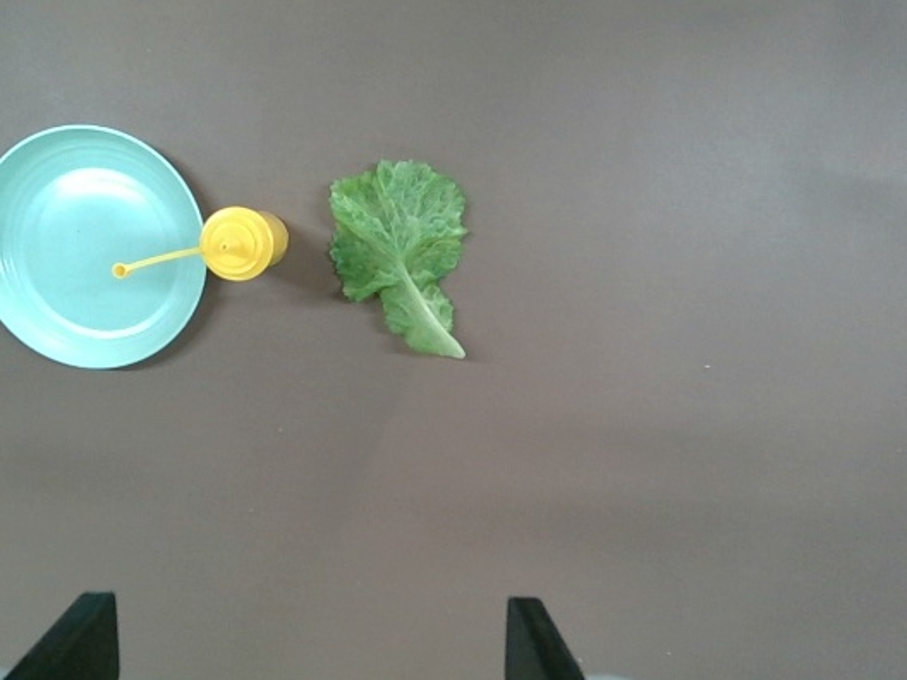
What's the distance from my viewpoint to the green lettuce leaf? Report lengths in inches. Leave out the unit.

21.4

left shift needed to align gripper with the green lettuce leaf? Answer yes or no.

No

